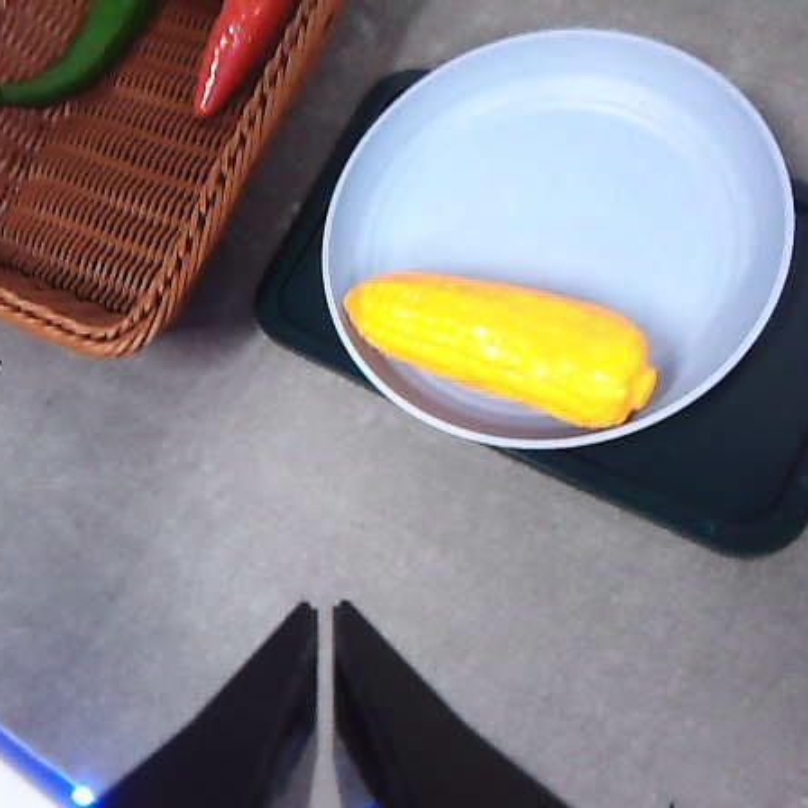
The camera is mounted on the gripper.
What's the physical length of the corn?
About 131 millimeters.

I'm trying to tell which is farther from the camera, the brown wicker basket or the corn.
The brown wicker basket.

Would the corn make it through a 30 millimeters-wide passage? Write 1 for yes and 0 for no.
0

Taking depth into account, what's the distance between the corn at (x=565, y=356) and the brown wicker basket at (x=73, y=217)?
About 288 millimeters.

